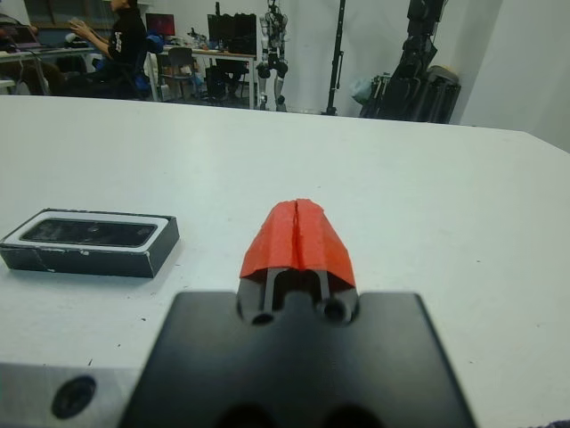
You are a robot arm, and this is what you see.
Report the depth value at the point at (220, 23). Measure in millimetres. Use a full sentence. From the lens, the point at (220, 23) is about 2820 mm away.
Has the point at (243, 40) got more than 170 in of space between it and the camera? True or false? false
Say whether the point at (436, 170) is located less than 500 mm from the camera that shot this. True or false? true
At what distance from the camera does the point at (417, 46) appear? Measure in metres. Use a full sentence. The camera sees the point at (417, 46) at a depth of 1.523 m.
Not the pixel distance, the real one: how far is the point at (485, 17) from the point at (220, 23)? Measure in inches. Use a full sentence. The straight-line distance between the point at (485, 17) and the point at (220, 23) is 97.7 in.
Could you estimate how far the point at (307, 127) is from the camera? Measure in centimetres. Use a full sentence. The camera is separated from the point at (307, 127) by 51.8 cm.
